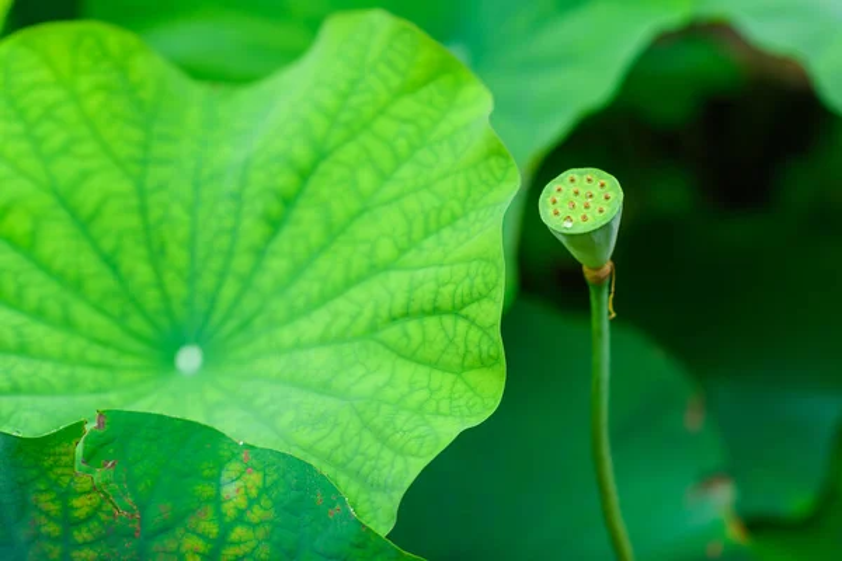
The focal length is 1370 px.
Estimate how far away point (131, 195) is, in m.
1.269
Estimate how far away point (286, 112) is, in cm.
129.1
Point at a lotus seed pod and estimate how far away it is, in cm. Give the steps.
Position in the image: (584, 213)
Endpoints: (571, 170), (599, 267)
Apparent size = √((599 - 571)² + (267 - 170)²) = 101 px
Physical size ≈ 7.4 cm
Depth = focal length · physical size / apparent size = 1370 · 7.4 / 101 = 100.4 cm
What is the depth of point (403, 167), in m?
1.227
